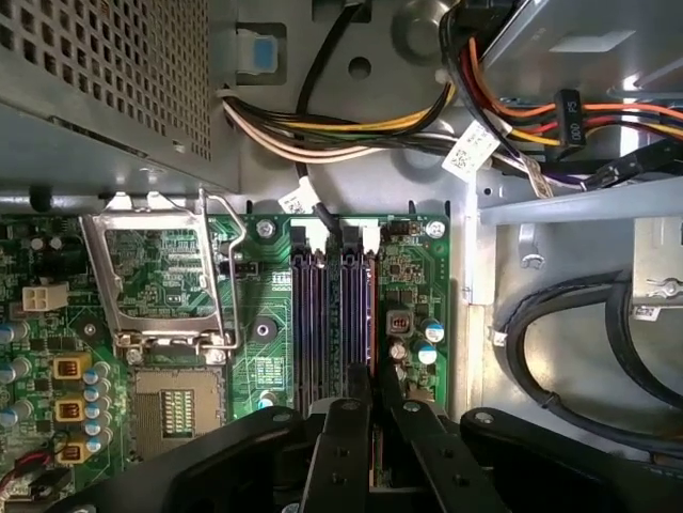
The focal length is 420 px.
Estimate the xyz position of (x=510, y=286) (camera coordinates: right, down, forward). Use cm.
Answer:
(7.8, 1.2, 19.5)

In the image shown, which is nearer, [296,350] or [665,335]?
[296,350]

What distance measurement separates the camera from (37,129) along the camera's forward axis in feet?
0.220

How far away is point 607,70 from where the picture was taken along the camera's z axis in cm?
13.9

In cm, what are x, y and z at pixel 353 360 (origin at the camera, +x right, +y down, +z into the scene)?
(0.4, 3.9, 16.6)

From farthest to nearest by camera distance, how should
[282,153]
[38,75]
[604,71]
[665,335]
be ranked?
[665,335]
[282,153]
[604,71]
[38,75]

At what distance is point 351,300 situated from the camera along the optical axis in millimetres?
164

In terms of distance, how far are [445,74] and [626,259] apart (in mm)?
118

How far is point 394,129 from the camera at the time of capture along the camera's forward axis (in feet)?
0.582

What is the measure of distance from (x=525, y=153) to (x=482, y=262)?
0.161ft

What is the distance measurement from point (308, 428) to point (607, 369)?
0.165 meters

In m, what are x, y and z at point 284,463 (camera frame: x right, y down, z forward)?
(-0.014, 0.050, 0.104)

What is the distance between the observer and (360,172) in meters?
0.186

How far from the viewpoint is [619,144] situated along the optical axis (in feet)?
0.588

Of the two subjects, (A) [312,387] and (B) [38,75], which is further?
(A) [312,387]

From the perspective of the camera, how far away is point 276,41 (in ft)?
0.596

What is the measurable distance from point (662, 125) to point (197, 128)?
174mm

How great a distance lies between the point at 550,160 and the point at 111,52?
0.149 metres

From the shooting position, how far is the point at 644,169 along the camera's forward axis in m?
0.096

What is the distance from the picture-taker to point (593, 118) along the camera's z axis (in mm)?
161

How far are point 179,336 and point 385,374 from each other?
0.086 metres

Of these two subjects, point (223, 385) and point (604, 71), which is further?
point (223, 385)

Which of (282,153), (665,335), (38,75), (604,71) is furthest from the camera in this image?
(665,335)
